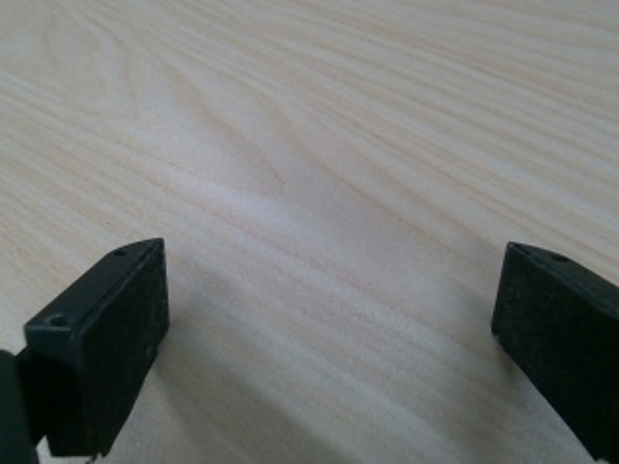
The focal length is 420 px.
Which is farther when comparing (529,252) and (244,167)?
(244,167)

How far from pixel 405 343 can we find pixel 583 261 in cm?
5.6

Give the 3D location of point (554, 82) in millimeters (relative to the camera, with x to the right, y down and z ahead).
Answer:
(85, -52, 149)

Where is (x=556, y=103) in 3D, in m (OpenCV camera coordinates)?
(0.083, -0.043, 0.144)

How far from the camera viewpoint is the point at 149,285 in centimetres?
7.7

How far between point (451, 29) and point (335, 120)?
0.215 feet

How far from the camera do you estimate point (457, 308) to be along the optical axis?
0.354ft

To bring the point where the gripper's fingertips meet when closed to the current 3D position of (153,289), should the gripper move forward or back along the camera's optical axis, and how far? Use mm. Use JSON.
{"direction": "back", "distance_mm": 34}

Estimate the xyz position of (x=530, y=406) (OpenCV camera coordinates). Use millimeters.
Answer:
(50, 40, 97)

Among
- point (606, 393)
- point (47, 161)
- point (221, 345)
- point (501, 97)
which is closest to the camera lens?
point (606, 393)

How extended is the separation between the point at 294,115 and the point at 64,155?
0.239ft

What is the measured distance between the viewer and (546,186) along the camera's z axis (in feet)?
0.418

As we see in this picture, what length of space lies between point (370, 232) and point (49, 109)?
0.364 feet

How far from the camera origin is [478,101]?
14.3 centimetres

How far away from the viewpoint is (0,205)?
0.115 meters

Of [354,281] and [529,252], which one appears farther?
[354,281]

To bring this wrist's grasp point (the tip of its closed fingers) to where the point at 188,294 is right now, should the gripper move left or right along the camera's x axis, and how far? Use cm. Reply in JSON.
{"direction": "left", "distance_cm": 3.4}

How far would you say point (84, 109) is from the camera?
13.4 cm

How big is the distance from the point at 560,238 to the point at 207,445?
106 millimetres

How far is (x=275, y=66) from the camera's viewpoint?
0.148 metres

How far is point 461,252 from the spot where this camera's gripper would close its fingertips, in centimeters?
3.8

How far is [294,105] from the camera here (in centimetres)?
13.9

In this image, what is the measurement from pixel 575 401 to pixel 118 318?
0.074m

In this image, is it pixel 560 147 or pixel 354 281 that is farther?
pixel 560 147

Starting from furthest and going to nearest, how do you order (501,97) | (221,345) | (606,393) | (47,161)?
(501,97) → (47,161) → (221,345) → (606,393)

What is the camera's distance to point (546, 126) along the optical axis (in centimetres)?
13.9

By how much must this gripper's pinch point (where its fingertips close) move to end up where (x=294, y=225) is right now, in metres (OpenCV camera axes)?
(-0.008, -0.008, 0.005)
